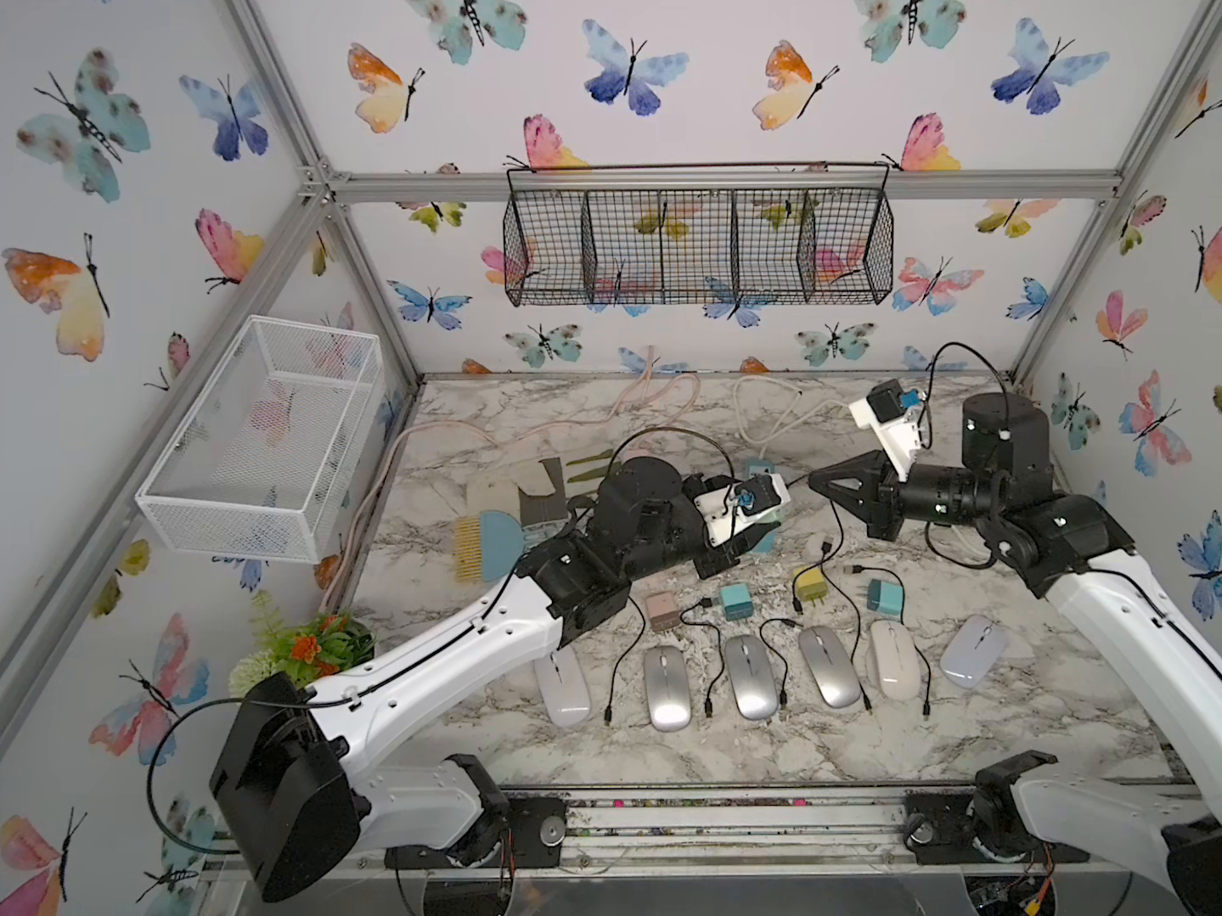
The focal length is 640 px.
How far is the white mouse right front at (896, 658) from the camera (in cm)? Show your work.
Real size ~ 10.8 cm
Opposite edges: (896, 618), (896, 699)
Size in the image = 699 - 618 = 81 px
Depth = focal length * real size / size in the image = 640 * 10.8 / 81 = 85.3 cm
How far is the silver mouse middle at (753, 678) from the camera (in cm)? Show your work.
Real size ~ 11.0 cm
Opposite edges: (745, 635), (761, 720)
Size in the image = sqrt((761 - 745)**2 + (720 - 635)**2) = 86 px
Depth = focal length * real size / size in the image = 640 * 11.0 / 86 = 81.9 cm
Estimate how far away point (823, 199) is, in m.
0.95
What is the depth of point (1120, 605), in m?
0.47
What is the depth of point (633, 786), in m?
0.80
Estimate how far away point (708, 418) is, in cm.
117.5
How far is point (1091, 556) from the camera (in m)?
0.50
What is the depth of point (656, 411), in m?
1.19
